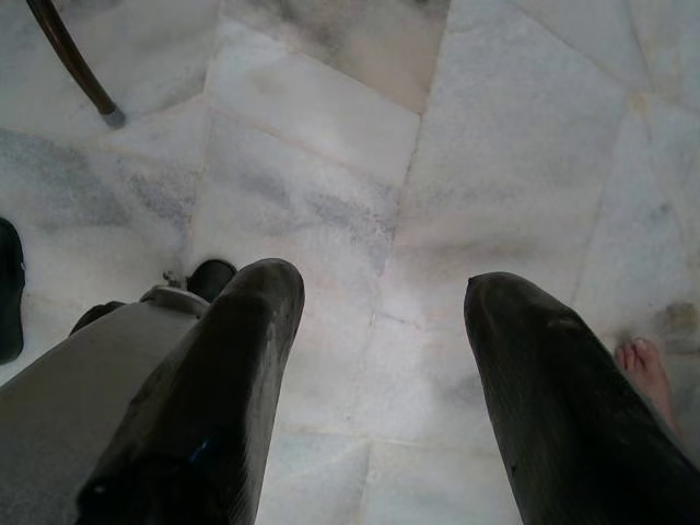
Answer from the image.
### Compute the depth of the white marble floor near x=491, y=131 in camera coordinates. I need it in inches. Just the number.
26.4

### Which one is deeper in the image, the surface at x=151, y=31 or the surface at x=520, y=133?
surface at x=520, y=133

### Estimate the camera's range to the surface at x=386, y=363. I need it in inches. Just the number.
26.5

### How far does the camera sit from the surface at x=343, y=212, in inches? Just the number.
25.3

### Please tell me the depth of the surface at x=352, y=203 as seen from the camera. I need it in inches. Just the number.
25.4

